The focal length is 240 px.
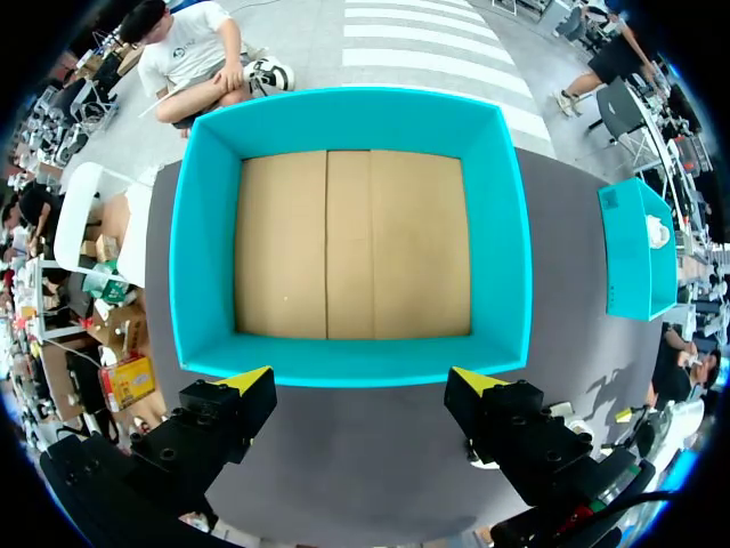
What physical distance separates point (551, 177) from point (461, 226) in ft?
0.861

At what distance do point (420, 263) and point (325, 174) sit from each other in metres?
0.190

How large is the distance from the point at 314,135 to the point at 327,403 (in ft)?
1.296

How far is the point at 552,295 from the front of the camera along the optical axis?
0.342 metres

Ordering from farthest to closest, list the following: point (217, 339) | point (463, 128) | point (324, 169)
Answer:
1. point (324, 169)
2. point (217, 339)
3. point (463, 128)

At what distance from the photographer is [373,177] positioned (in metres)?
0.332

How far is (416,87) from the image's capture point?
108.3 centimetres

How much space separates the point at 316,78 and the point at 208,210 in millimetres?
1394

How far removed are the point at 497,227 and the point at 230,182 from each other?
1.231 feet

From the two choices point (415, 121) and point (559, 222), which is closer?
point (415, 121)

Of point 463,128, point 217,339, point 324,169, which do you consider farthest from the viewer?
point 324,169

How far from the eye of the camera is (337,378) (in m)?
0.202

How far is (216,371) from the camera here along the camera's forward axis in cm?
19.8

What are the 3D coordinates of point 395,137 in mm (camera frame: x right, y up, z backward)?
(45, 199, -295)

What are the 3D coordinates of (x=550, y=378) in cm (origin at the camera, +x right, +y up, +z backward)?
(37.4, -19.7, -34.3)

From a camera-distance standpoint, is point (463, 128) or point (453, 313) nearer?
point (463, 128)

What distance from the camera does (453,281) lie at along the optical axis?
0.337 meters

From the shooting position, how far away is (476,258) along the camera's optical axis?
31.9 centimetres

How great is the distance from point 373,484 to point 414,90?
61.6cm

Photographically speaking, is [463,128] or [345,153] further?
[345,153]

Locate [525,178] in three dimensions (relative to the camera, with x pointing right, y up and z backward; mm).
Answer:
(298, 185, -341)

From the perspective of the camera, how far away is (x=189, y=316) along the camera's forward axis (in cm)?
22.2

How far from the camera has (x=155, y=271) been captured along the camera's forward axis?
0.334m
